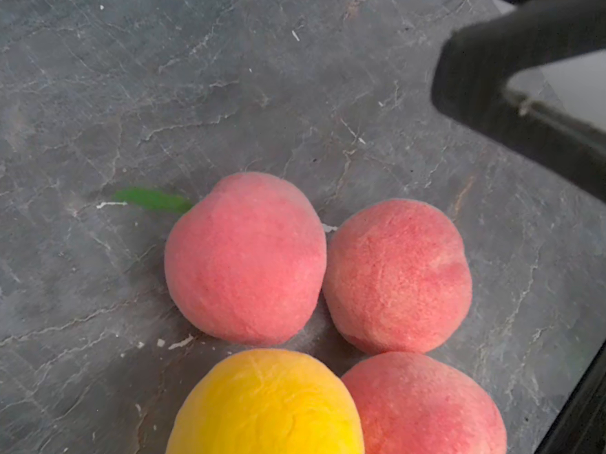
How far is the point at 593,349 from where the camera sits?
1.335ft

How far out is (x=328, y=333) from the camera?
0.867 ft

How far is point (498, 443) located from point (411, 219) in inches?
4.02

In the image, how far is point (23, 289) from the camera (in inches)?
7.27

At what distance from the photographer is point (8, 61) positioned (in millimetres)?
228

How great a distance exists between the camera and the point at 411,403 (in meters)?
0.190

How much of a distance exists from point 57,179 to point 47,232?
2.7 centimetres

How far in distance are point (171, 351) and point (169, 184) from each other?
8.8 cm

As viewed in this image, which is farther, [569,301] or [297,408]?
[569,301]

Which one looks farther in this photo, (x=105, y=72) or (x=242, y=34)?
(x=242, y=34)

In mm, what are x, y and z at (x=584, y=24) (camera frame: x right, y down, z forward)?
(53, -35, 101)

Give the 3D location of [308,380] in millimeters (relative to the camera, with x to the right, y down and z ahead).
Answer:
(1, 51, 160)

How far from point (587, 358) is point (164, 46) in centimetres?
39.0

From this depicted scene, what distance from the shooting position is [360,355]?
27.0 centimetres

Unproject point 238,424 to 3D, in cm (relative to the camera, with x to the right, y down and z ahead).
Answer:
(-2.1, 6.0, 14.2)

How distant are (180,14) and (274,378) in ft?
0.809

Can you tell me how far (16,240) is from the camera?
7.58 inches

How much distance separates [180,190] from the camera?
0.826ft

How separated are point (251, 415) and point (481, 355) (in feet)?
0.764

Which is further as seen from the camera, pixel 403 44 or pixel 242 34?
pixel 403 44

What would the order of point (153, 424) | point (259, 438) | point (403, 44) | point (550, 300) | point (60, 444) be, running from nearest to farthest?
1. point (259, 438)
2. point (60, 444)
3. point (153, 424)
4. point (550, 300)
5. point (403, 44)

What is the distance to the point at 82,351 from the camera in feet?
0.614

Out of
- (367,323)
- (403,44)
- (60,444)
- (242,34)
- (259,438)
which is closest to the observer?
(259,438)
